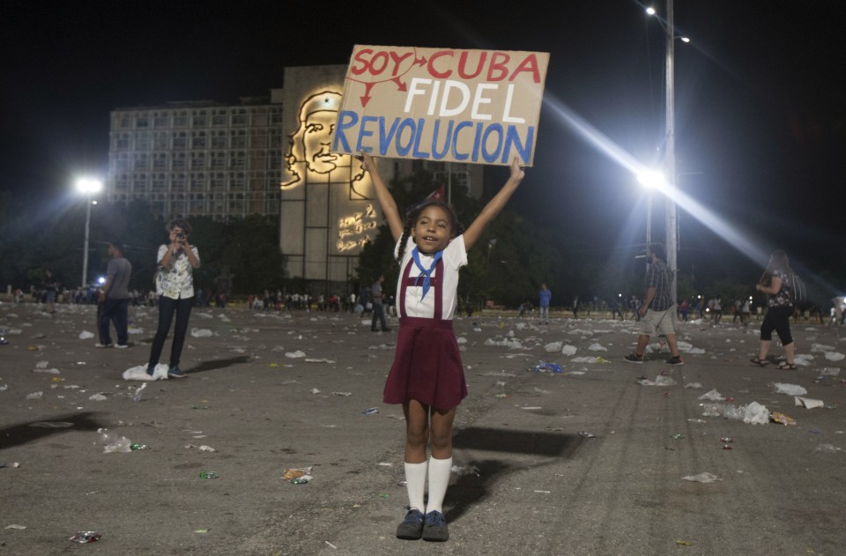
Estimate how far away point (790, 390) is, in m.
9.031
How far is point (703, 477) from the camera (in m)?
4.793
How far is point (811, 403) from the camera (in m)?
8.055
